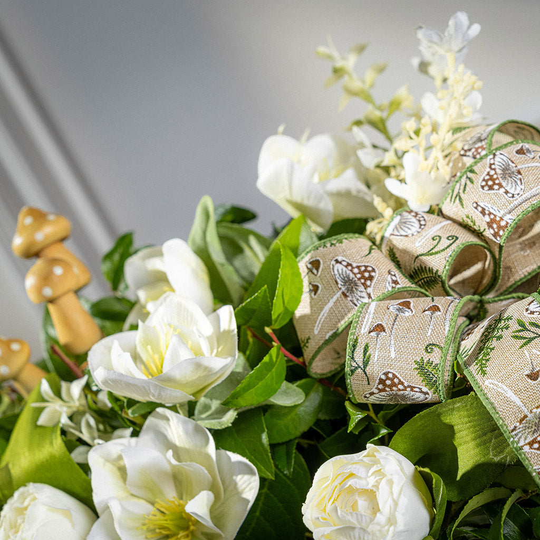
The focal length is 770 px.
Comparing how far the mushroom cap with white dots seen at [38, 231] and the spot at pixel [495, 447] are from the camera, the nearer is the spot at pixel [495, 447].
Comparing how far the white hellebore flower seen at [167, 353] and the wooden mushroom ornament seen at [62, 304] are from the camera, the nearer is the white hellebore flower.
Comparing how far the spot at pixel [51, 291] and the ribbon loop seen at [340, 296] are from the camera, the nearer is the ribbon loop seen at [340, 296].
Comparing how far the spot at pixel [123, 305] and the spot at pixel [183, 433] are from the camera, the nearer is the spot at pixel [183, 433].
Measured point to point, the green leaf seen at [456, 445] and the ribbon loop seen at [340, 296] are 4 inches apart.
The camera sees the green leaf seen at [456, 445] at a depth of 16 inches.
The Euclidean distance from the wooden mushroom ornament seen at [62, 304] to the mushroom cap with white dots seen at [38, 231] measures 2 inches.
